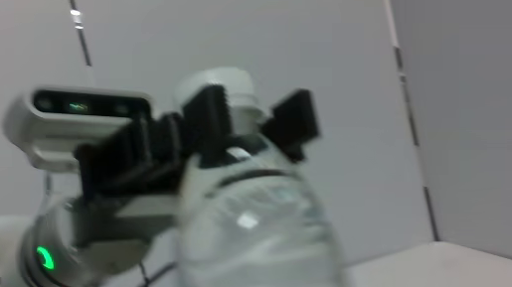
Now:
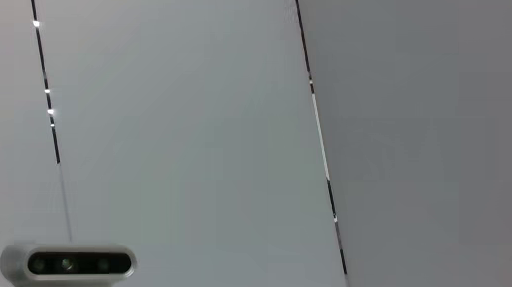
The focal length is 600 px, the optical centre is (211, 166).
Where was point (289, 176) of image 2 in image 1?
[345, 35]
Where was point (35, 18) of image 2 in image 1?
out of view
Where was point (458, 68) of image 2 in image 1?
out of view
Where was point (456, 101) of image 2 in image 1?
out of view
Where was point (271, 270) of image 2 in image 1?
[329, 144]
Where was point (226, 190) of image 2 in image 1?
[272, 58]
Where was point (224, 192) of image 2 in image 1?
[270, 60]
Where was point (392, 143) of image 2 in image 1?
out of view
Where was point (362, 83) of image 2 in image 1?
out of view
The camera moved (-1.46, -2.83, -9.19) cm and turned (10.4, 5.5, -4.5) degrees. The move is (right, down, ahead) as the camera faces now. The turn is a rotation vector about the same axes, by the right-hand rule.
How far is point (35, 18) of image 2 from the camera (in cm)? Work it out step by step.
In image 1: out of view, so can't triangulate
Depth by eye ≈ 85.9 cm
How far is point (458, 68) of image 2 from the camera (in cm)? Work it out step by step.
In image 1: out of view, so can't triangulate
Depth by eye ≈ 67.4 cm
